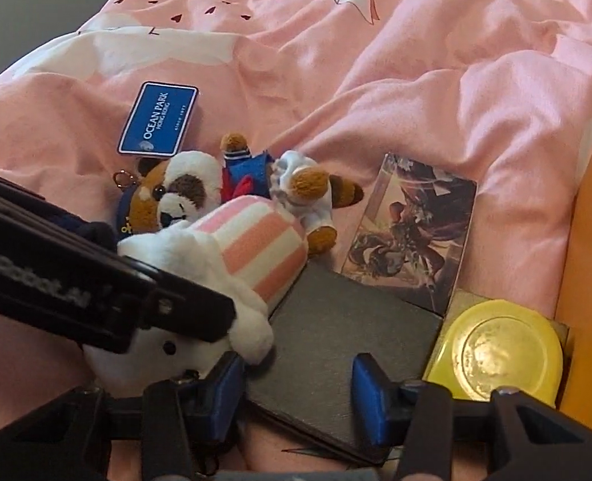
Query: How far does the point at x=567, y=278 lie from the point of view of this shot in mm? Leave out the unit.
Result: 200
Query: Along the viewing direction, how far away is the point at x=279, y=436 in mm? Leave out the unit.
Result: 182
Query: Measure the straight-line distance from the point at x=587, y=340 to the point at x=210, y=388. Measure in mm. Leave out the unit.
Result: 135
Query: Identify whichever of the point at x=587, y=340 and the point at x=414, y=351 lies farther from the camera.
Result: point at x=414, y=351
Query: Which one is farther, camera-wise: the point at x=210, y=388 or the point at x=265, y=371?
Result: point at x=265, y=371
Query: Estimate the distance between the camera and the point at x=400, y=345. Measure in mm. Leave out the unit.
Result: 179
